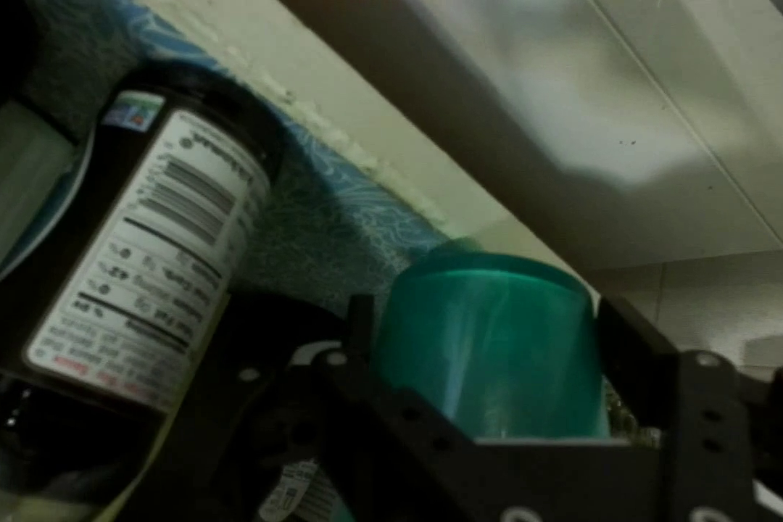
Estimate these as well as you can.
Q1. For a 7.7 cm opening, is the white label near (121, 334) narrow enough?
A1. Yes.

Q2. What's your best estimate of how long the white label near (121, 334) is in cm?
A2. It measures roughly 6.0 cm.

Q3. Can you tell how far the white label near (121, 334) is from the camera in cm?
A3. 10.4 cm or so.

